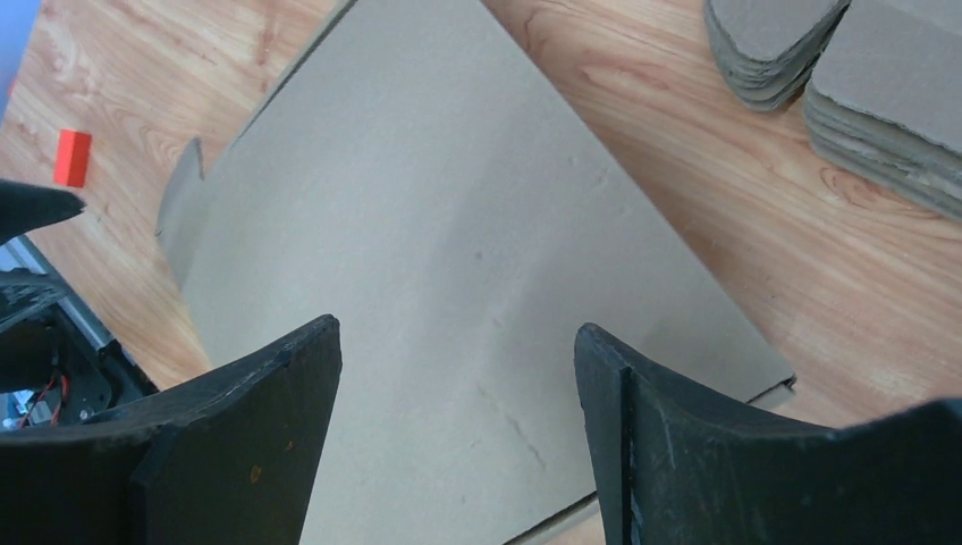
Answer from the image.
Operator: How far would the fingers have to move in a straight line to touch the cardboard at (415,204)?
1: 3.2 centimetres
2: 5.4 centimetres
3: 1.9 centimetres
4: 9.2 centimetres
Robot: 4
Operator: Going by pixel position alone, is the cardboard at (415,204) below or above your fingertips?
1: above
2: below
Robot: 1
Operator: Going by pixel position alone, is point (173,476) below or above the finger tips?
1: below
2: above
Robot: 1
